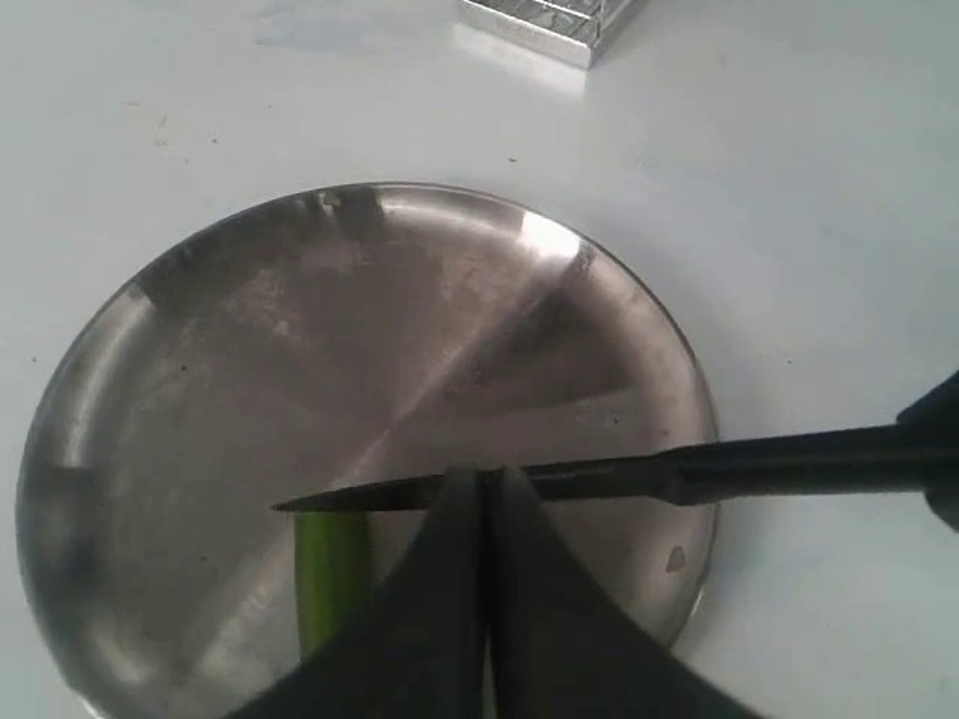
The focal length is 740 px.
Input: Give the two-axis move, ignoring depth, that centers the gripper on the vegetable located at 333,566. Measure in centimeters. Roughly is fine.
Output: 5 centimetres to the left; 9 centimetres down
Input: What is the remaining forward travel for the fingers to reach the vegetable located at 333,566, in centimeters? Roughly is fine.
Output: around 10 centimetres
